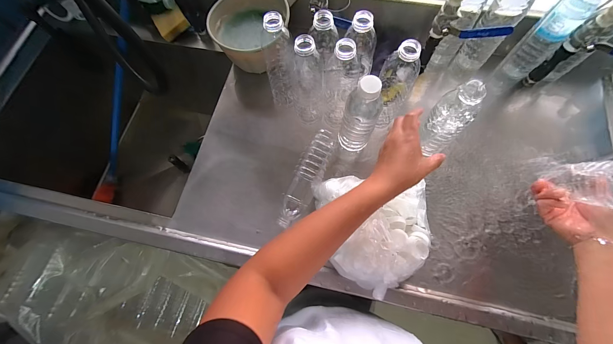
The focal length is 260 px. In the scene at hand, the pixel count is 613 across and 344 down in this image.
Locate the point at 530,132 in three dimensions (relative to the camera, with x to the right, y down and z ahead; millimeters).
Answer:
(503, -90, 581)

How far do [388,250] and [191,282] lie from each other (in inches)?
33.76

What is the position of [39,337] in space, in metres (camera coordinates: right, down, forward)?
(-0.723, 0.449, 0.698)

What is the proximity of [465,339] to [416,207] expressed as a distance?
3.972ft

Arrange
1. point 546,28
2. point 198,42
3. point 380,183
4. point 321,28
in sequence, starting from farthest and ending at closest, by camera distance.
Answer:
1. point 198,42
2. point 546,28
3. point 321,28
4. point 380,183

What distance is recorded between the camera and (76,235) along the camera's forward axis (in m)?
0.764

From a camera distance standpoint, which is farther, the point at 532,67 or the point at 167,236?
the point at 532,67

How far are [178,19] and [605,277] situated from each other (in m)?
0.941

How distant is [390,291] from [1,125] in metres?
1.022

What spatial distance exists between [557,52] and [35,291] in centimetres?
138.8

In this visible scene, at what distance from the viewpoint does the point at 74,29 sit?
754 mm

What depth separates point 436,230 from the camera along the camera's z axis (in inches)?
19.74

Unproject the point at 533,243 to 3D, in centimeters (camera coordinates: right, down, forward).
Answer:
(42.4, 13.3, 48.2)

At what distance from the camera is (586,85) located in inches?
25.19

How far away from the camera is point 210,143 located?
571 millimetres

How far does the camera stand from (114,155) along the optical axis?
88.7cm

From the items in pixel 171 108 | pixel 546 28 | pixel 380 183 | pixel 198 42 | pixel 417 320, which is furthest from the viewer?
pixel 417 320

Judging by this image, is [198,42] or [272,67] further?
[198,42]

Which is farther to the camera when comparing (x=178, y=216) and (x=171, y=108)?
(x=171, y=108)

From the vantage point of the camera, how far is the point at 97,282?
741 millimetres

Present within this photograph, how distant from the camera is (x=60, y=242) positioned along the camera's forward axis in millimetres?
724

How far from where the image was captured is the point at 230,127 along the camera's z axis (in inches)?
22.89

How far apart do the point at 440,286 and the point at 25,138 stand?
1.112 meters
